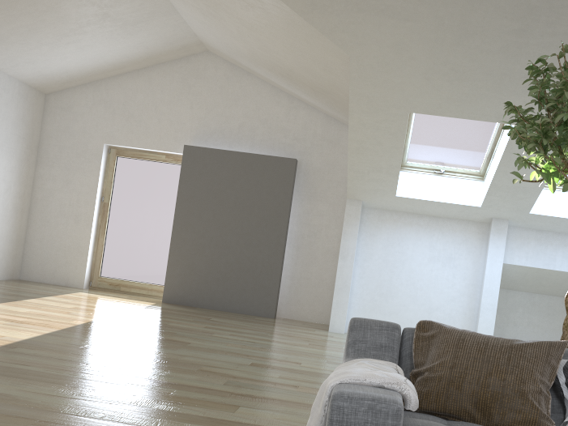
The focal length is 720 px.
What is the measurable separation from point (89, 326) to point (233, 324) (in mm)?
2226

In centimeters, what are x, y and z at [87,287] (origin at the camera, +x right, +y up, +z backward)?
(-291, -112, -1078)

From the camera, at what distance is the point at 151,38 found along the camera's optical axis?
9.71 metres

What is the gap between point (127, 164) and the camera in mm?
10895

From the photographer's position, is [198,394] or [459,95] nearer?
[198,394]

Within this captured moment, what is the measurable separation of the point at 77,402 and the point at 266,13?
4.30 metres

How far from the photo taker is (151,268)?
10.7 meters

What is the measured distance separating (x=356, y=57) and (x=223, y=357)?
2.95 meters

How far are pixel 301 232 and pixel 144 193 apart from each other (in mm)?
2444

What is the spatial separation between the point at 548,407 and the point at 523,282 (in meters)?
7.46

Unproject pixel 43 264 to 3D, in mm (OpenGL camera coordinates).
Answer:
(-3541, -765, -10733)

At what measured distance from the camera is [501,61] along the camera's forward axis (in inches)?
248

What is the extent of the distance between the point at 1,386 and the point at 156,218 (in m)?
7.03

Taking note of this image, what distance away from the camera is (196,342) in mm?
6516

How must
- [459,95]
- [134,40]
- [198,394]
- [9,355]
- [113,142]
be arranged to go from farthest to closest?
[113,142]
[134,40]
[459,95]
[9,355]
[198,394]

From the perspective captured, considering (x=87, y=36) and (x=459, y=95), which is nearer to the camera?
(x=459, y=95)

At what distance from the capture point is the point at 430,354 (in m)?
2.58

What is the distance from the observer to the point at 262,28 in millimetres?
7460

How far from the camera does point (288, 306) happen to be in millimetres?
10218

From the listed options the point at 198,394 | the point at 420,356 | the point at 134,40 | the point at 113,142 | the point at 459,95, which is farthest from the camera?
the point at 113,142

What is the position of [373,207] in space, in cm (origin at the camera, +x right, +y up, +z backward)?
(116, 7, -931)

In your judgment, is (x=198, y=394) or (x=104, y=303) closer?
(x=198, y=394)

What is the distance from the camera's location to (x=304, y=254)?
10.2 metres
